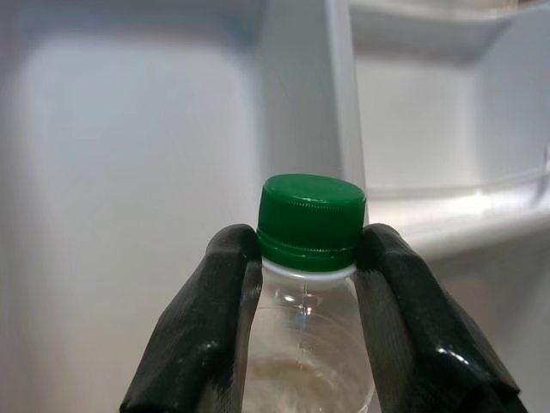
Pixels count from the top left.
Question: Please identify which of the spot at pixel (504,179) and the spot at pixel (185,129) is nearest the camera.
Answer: It looks like the spot at pixel (185,129) is nearer.

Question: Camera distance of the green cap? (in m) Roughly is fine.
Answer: Roughly 0.08 metres from the viewpoint.

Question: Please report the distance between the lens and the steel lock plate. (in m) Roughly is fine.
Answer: I can't spot any steel lock plate.

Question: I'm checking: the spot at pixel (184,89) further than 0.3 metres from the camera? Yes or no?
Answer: no

